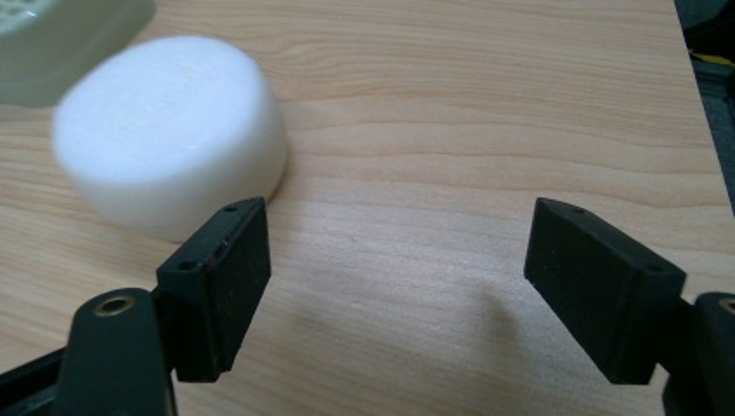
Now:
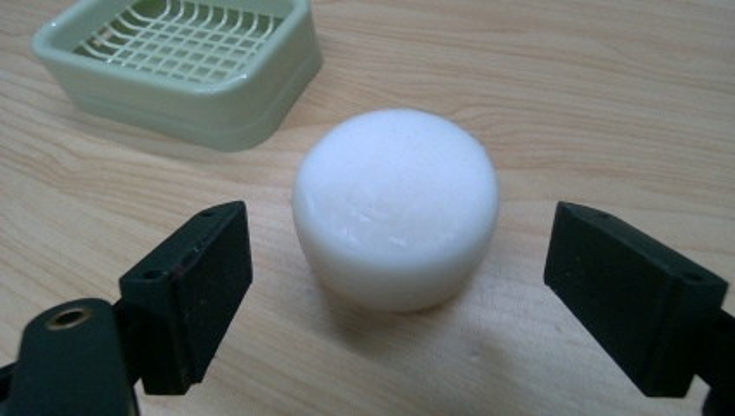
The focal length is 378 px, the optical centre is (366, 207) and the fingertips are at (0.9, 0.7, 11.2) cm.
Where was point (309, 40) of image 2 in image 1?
out of view
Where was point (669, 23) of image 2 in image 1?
out of view
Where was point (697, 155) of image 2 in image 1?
[507, 71]
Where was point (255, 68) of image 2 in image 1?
[48, 4]
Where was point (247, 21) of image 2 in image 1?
out of view
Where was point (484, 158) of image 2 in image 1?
[255, 74]
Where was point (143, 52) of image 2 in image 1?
out of view
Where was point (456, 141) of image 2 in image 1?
[226, 60]
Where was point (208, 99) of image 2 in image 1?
out of view
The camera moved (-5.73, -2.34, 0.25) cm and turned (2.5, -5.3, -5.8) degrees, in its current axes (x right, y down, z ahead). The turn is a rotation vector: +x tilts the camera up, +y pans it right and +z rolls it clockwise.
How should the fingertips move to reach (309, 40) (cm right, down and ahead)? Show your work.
Match in image 1: out of view, so can't triangulate
Depth by eye ≈ 18.5 cm
Right of the camera = (x − centre x) × depth ÷ focal length = (309 − 366) × 18.5 ÷ 378 = -2.8 cm
Down from the camera = (y − centre y) × depth ÷ focal length = (40 − 207) × 18.5 ÷ 378 = -8.2 cm
Offset = (right, down, depth) − fingertips = (-2.8, -8.2, 18.5) − (0.9, 0.7, 11.2) = (-3.7, -8.9, 7.3) cm
Between the fingers? no
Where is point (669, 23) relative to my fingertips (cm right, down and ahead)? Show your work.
Match in image 1: out of view, so can't triangulate
Depth by eye ≈ 20.9 cm
Right of the camera ≈ 16.9 cm
Down from the camera ≈ -10.3 cm
Offset = (right, down, depth) − fingertips = (16.9, -10.3, 20.9) − (0.9, 0.7, 11.2) = (16.0, -11.0, 9.7) cm
Between the fingers? no
